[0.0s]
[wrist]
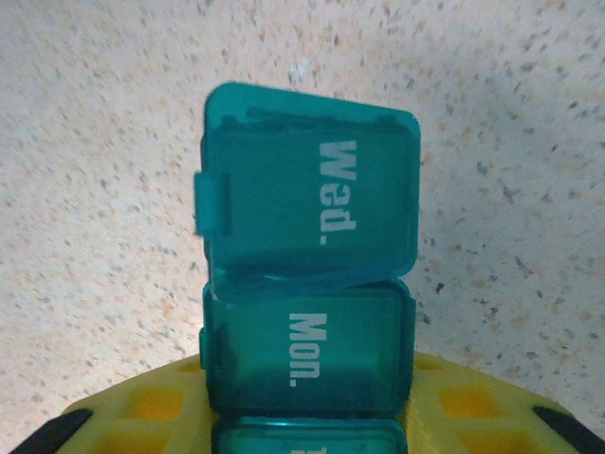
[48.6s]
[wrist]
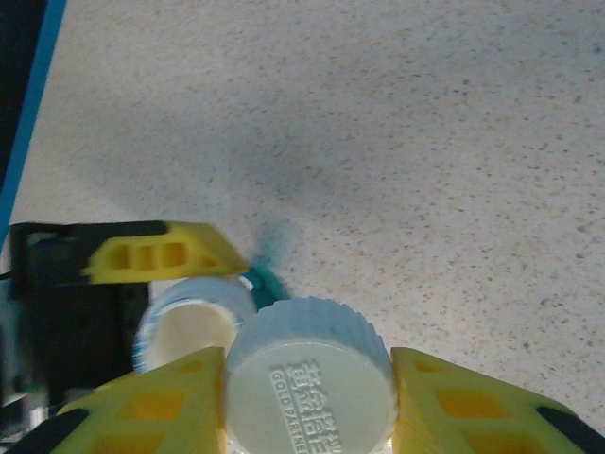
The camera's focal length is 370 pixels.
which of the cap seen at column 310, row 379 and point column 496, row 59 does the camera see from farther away point column 496, row 59
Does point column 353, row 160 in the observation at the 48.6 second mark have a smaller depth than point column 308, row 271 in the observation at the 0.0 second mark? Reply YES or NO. NO.
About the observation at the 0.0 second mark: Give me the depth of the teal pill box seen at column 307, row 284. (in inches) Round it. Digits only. 3
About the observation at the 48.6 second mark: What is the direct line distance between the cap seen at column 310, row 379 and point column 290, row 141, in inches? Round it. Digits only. 12
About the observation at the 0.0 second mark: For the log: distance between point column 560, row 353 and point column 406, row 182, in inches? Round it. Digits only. 3
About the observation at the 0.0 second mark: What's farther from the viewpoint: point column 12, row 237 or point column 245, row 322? point column 12, row 237
